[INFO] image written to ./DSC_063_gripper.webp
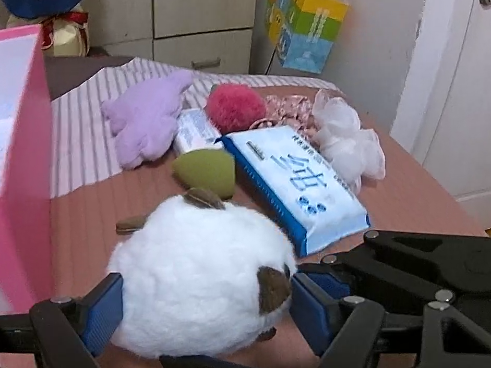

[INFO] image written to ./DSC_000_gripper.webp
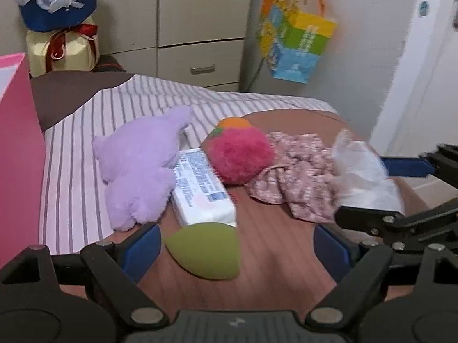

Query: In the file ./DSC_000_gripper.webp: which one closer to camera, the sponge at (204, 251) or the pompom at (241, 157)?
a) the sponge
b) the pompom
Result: a
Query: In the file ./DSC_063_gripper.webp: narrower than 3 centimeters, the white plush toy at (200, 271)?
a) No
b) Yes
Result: a
